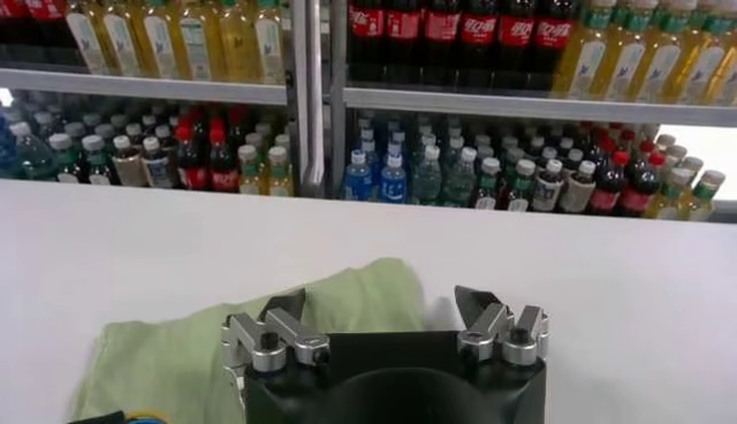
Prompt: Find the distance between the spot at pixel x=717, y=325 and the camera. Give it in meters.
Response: 0.219

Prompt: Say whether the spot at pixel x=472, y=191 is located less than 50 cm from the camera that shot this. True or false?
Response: False.

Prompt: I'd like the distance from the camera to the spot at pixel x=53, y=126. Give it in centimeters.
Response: 90.8

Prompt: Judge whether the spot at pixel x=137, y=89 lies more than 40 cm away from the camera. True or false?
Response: True.

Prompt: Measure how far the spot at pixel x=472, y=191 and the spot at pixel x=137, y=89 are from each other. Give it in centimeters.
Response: 74.6

